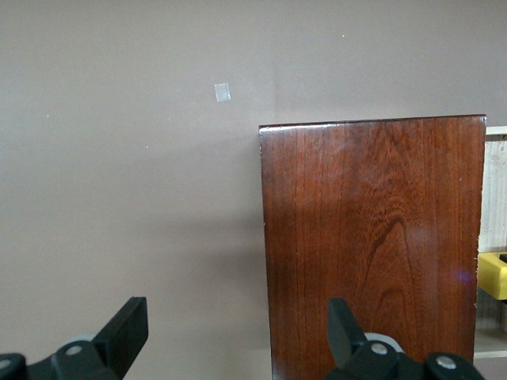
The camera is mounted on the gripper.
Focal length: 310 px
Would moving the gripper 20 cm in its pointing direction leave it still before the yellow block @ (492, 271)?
yes
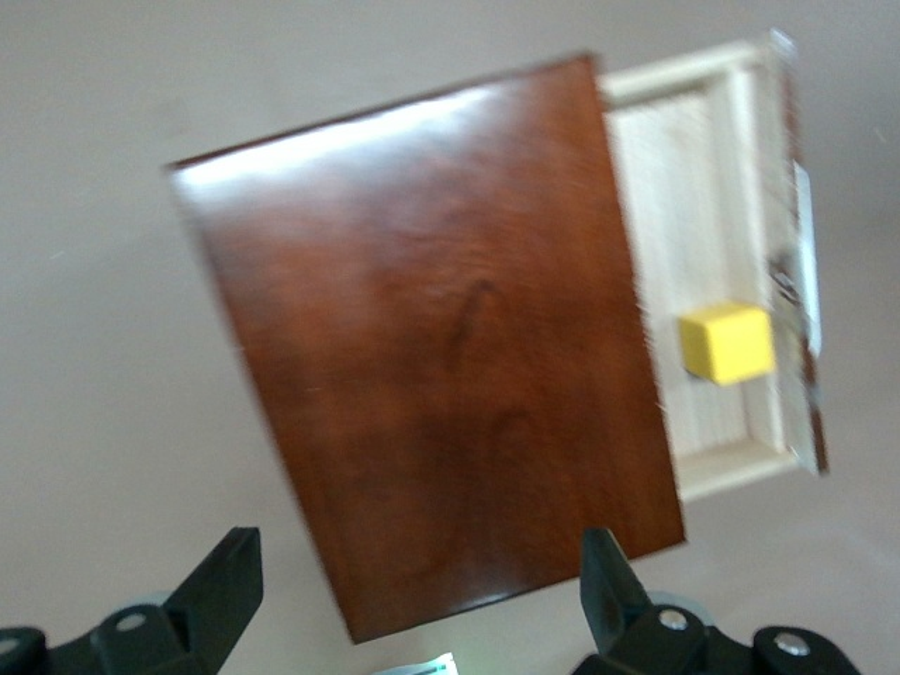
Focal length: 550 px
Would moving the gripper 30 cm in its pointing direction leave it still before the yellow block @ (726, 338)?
no
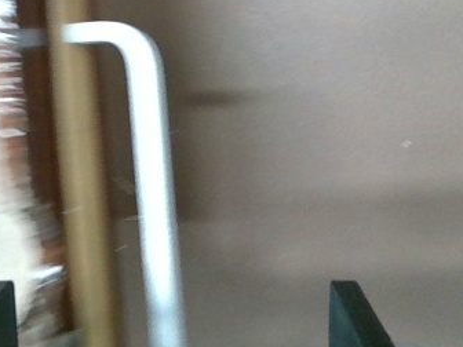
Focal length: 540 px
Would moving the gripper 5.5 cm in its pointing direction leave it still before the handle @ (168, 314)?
no
